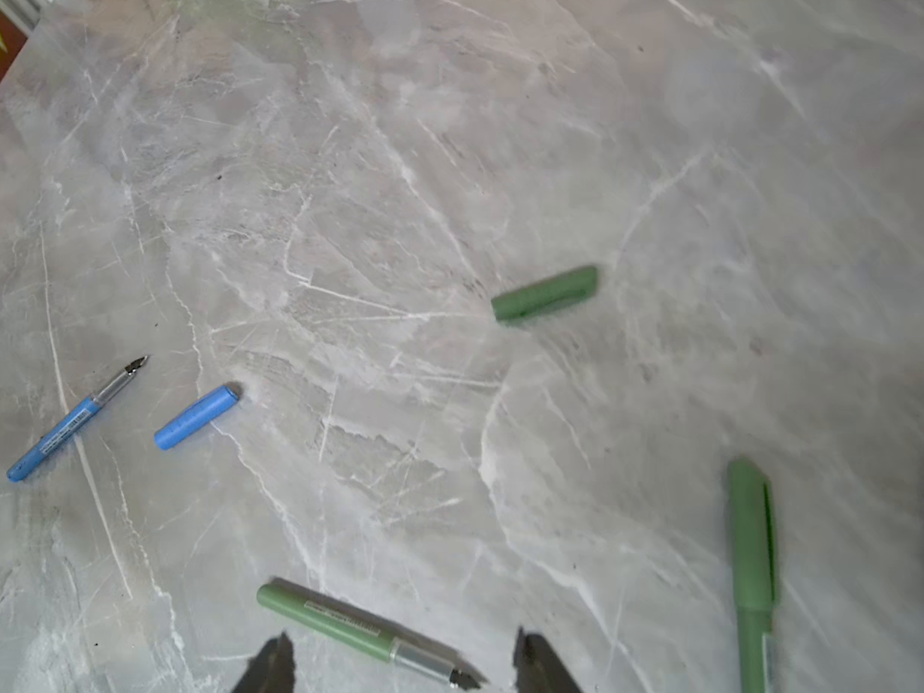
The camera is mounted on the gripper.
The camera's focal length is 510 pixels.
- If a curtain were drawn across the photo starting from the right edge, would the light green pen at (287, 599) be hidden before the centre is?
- no
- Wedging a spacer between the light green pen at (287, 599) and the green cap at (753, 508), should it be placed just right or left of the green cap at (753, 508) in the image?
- left
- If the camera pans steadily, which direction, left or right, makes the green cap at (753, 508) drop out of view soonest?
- left
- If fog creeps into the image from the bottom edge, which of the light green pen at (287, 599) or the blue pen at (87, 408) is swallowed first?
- the light green pen
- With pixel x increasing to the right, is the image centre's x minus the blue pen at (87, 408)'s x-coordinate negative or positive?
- positive
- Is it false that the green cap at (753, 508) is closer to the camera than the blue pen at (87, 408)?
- no
